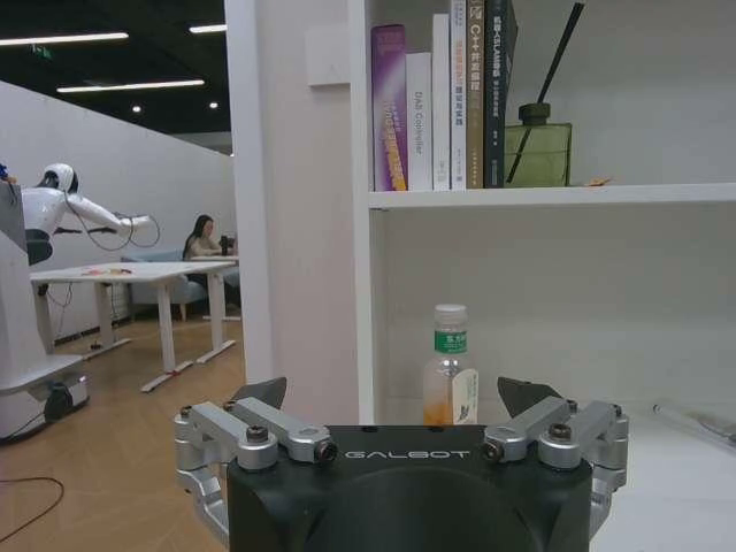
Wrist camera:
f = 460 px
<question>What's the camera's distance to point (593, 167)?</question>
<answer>28.1 in</answer>
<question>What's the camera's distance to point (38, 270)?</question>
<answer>147.1 in</answer>
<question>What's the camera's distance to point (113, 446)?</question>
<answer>86.9 in</answer>
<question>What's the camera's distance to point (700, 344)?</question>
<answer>28.8 in</answer>
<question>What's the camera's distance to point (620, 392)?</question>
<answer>29.8 in</answer>
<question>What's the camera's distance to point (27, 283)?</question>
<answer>92.2 in</answer>
